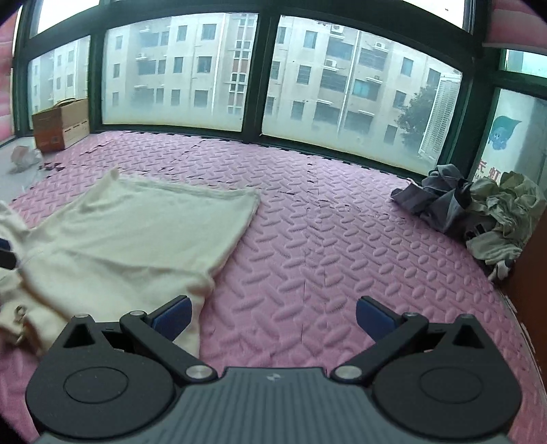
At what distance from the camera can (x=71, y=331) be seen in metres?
0.061

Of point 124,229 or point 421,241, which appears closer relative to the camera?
point 124,229

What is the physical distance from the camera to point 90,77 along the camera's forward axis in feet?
1.909

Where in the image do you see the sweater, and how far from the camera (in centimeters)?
[136,239], 27.0 centimeters

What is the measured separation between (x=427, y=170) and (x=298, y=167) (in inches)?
17.90

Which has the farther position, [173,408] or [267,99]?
[267,99]

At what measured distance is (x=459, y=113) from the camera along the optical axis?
21.18 inches

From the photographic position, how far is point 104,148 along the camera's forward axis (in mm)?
534

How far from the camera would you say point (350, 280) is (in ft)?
0.898

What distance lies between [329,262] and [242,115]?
0.567m

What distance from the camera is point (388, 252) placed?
0.329 metres

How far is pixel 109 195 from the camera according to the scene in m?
0.338

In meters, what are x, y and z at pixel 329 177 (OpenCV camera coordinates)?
(0.122, -0.130, 0.538)

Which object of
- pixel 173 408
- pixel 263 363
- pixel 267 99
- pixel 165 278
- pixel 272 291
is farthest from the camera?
pixel 267 99

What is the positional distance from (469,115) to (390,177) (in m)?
0.336

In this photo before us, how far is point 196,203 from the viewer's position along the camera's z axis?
0.355 meters

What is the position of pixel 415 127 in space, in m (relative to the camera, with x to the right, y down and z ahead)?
(0.422, -0.322, 0.618)

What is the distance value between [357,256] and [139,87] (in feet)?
2.713
